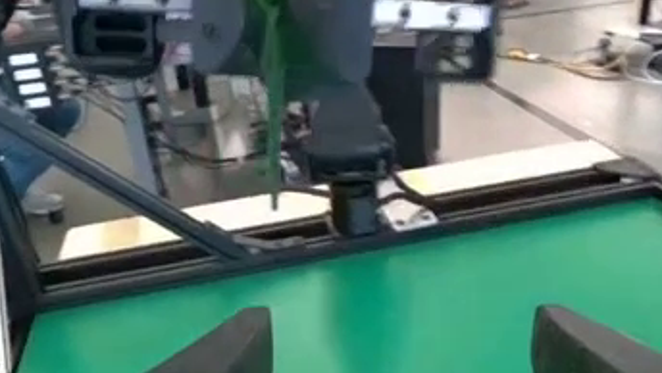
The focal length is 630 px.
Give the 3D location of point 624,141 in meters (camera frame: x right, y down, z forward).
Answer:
(1.387, -0.211, 2.944)

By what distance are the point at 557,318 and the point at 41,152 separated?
591 mm

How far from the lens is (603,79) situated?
12.387 ft

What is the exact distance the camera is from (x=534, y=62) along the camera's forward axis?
13.633 feet

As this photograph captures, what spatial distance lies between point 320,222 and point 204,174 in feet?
6.81

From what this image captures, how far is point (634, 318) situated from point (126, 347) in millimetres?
472

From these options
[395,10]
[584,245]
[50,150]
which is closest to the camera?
[395,10]

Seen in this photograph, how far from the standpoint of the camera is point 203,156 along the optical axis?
2901 millimetres

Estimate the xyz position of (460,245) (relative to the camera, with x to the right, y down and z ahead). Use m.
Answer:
(0.146, 0.066, 0.695)

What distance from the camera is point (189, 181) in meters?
2.68

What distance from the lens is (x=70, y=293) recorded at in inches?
25.56

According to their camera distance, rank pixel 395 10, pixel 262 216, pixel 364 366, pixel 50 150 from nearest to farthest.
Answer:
pixel 395 10, pixel 364 366, pixel 50 150, pixel 262 216

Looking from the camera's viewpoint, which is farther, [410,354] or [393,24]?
[410,354]

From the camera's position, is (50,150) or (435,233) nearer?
(50,150)

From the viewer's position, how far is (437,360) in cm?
52.8

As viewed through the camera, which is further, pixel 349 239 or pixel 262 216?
pixel 262 216

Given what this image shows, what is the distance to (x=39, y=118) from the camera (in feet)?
6.36

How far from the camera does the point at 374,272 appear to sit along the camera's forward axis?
662 millimetres

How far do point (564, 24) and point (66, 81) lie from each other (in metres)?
3.86

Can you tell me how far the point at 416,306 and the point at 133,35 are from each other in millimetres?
419

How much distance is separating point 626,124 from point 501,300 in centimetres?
289.2

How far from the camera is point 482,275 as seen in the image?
636 mm

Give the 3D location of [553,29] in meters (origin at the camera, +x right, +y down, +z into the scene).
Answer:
(1.622, -1.136, 4.615)
